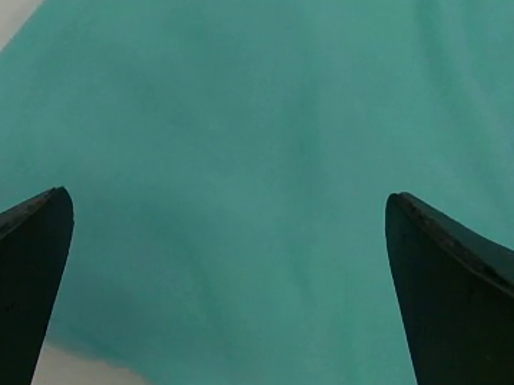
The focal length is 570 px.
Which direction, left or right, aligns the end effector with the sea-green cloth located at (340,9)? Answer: right
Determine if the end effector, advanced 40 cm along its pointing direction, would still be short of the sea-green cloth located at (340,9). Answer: no
